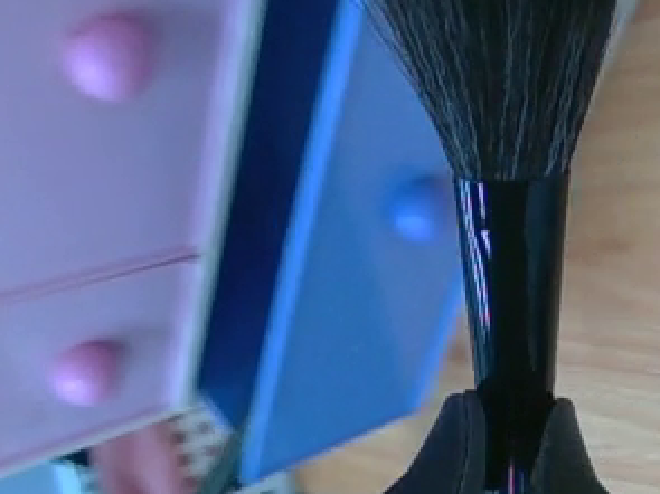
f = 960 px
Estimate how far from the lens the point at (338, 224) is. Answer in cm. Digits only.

28.1

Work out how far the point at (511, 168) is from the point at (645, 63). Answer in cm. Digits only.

26.1

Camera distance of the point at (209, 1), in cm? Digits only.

25.4

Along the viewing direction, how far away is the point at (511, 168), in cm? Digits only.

11.5

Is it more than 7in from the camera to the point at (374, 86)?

yep

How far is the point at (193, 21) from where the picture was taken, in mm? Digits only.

256

